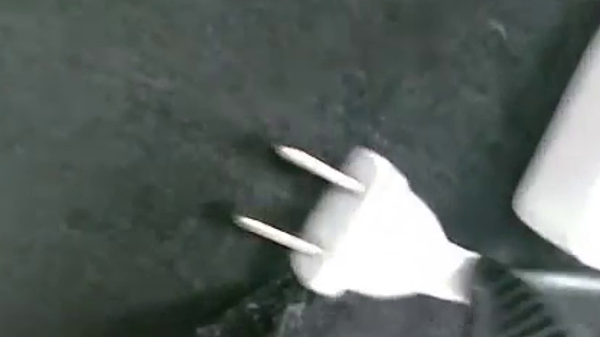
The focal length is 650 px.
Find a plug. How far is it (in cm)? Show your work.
Location: (382, 244)
Endpoints: (310, 290), (408, 187)
Size in pixels = √((408 − 310)² + (290 − 187)²) = 142 px
True size ≈ 2.4 cm
Depth = focal length × true size ÷ size in pixels = 650 × 2.4 ÷ 142 = 11.0 cm
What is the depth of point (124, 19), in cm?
8.8
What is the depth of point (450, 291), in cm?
12.3
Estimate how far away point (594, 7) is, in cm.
11.5
